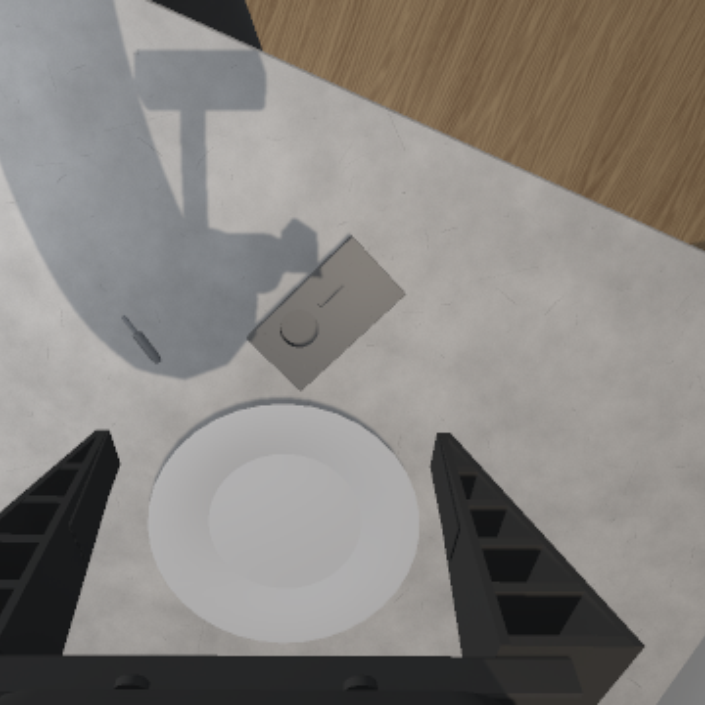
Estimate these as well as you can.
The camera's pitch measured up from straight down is 16°.
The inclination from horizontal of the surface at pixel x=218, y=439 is 11°.
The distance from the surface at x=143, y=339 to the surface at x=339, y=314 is 165 mm.
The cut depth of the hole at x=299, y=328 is 11 mm.
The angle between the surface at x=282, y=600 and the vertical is 73°.
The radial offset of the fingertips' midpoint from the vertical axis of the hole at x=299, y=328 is 45 mm.
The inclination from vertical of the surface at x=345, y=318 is 90°.
